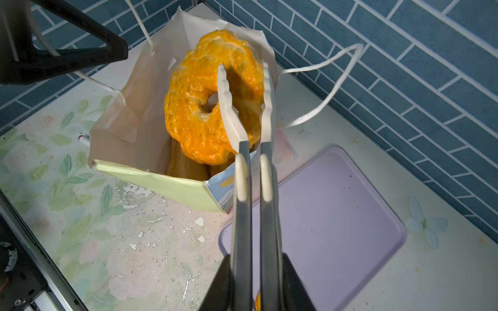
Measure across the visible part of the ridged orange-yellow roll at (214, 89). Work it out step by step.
Real span ≈ 12.2 cm
Opposite edges: (209, 164), (218, 30)
Span in pixels = √((218 − 209)² + (164 − 30)²) = 134 px
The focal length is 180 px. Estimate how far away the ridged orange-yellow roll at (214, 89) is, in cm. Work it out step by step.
Distance = focal length × real span ÷ span in pixels = 180 × 12.2 ÷ 134 = 16.4 cm
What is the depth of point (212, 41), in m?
0.167
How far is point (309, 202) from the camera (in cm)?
42.7
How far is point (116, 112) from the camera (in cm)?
18.3
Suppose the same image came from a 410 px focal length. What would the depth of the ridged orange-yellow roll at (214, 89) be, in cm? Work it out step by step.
Distance = focal length × real span ÷ span in pixels = 410 × 12.2 ÷ 134 = 37.3 cm
